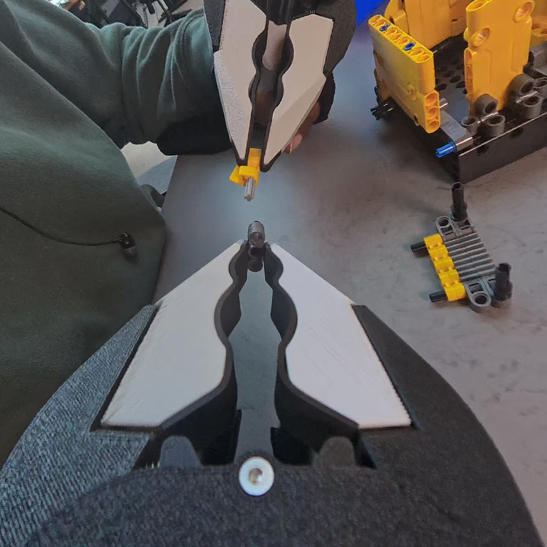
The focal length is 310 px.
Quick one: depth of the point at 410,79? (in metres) 0.164 metres
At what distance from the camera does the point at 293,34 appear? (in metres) 0.183 metres
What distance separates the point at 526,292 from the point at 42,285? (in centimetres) 28.9 centimetres
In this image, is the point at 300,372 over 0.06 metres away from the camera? Yes
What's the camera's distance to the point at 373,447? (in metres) 0.061 metres
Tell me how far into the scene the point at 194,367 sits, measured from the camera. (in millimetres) 74 millimetres
